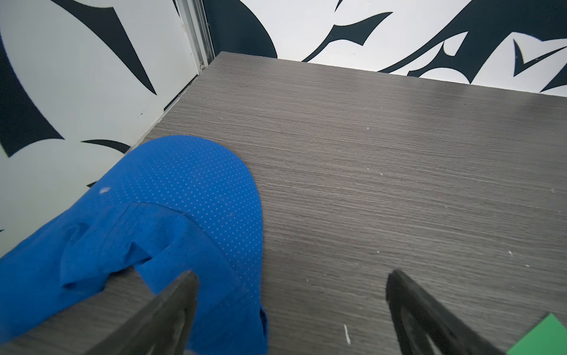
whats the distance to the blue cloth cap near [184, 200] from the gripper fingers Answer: 3.9 inches
